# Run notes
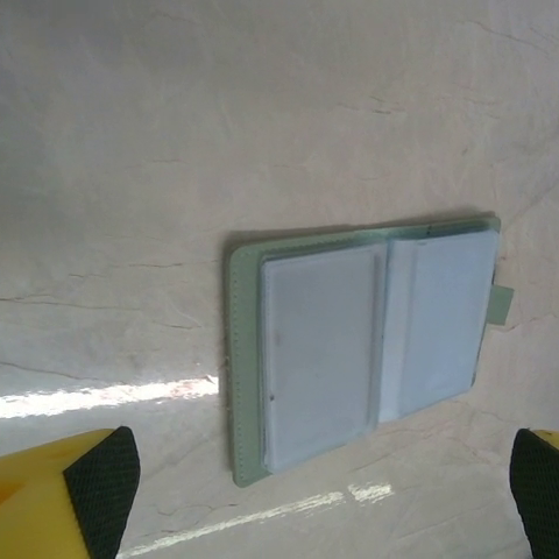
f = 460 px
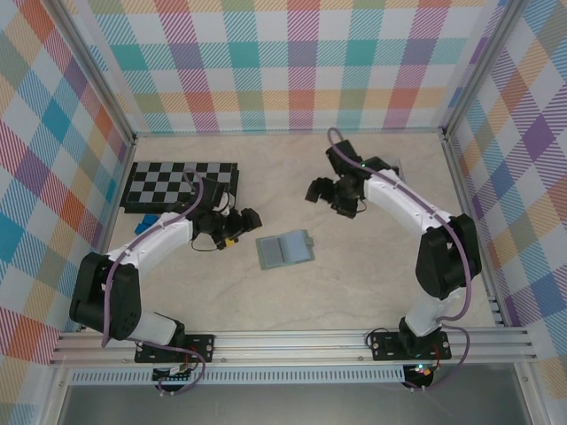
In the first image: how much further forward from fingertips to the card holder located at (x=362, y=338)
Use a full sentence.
In the gripper's forward direction, the gap from the tips to the card holder located at (x=362, y=338) measures 10.4 centimetres.

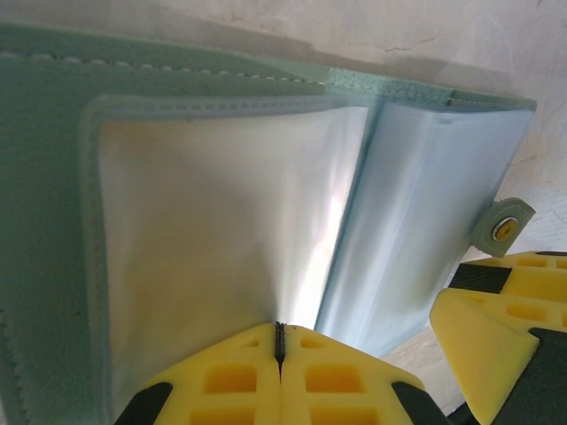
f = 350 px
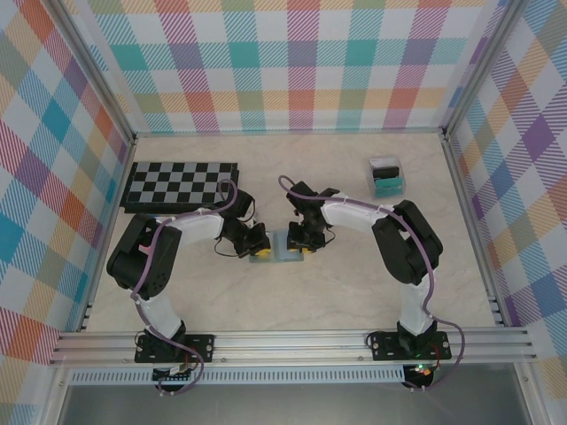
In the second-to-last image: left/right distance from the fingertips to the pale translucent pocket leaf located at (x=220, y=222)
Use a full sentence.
The lateral offset of the pale translucent pocket leaf located at (x=220, y=222) from the gripper fingertips is 1.3 centimetres left.

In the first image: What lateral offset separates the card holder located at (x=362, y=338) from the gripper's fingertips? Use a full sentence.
The arm's lateral step to align the jaws with the card holder located at (x=362, y=338) is 1.8 centimetres right.

